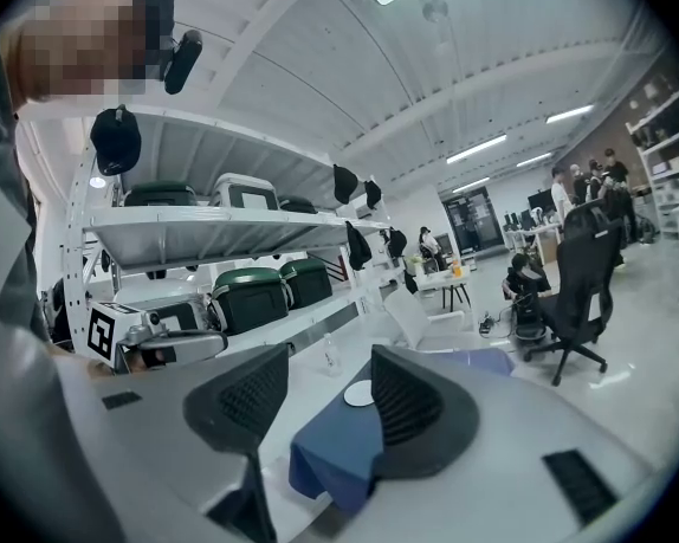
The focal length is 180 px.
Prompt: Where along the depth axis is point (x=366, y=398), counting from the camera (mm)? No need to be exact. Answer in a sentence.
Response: It's roughly 616 millimetres from the lens.

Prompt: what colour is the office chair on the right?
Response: the office chair on the right is black.

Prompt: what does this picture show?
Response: it's a fisheye view from a gripper in a bright workshop or office, with shelves holding bins and caps on the left and people near desks on the right.

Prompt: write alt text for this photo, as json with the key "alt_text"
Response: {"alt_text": "wide-angle view past two dark gripper fingers towards white shelves of storage bins, with people and desks in the background of a bright workspace"}

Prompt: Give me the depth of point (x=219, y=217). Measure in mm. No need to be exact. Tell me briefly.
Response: Depth: 466 millimetres.

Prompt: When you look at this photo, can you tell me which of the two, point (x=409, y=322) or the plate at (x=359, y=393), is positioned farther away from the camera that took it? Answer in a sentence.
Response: My answer is point (x=409, y=322).

